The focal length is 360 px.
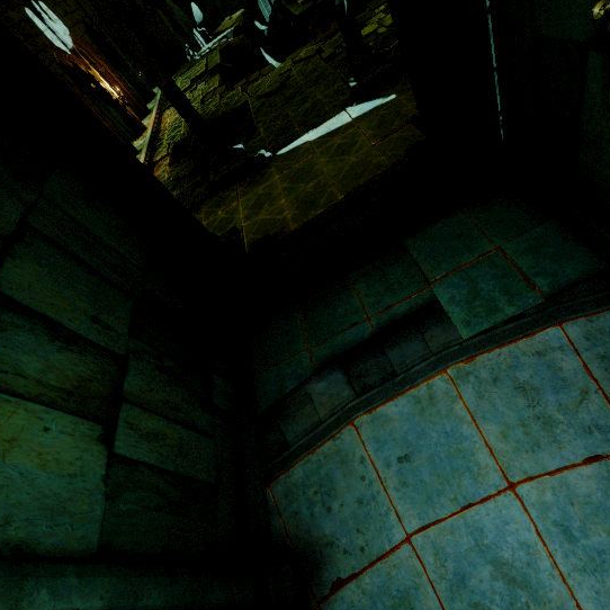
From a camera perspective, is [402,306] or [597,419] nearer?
[597,419]

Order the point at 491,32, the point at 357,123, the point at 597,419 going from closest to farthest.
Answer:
the point at 597,419 → the point at 491,32 → the point at 357,123

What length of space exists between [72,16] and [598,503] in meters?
27.5

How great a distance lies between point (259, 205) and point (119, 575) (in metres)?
7.52

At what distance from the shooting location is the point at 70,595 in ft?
5.49

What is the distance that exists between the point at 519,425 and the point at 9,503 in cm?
332

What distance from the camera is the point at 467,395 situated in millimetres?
3090

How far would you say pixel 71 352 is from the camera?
2669 millimetres

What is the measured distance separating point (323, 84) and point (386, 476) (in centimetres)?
1331

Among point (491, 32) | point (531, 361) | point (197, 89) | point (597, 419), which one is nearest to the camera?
point (597, 419)

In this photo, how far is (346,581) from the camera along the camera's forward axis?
110 inches

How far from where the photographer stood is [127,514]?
7.96 ft

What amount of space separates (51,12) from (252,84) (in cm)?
1006

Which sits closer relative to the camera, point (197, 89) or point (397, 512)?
point (397, 512)

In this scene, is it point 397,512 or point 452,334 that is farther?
point 452,334

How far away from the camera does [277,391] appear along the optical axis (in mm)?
4197

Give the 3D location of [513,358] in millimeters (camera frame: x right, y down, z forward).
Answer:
(1848, 471, 3063)

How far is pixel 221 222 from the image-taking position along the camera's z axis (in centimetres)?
891

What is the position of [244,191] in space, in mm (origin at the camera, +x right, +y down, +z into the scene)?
(-1481, -2850, 9199)

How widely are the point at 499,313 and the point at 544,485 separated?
4.91 feet

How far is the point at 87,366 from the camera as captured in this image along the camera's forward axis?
8.95 feet

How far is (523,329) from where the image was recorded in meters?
3.15

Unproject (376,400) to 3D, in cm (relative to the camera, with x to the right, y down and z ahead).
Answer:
(72, 94, 351)
